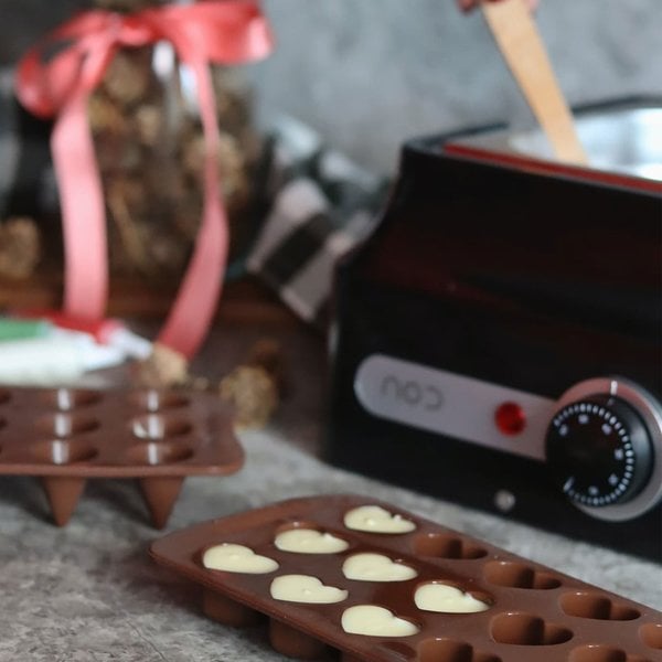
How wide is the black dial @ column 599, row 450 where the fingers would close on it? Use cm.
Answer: 4.0
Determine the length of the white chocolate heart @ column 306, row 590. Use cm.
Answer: 2.6
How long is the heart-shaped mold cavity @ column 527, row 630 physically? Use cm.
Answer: 2.7
